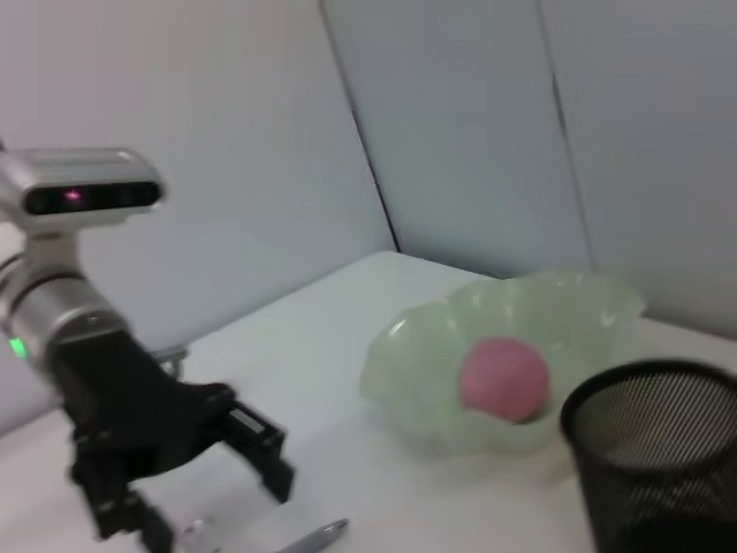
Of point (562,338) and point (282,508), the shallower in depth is point (282,508).
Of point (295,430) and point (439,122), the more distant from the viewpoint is point (439,122).
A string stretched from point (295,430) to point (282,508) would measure ninety-nine millimetres.
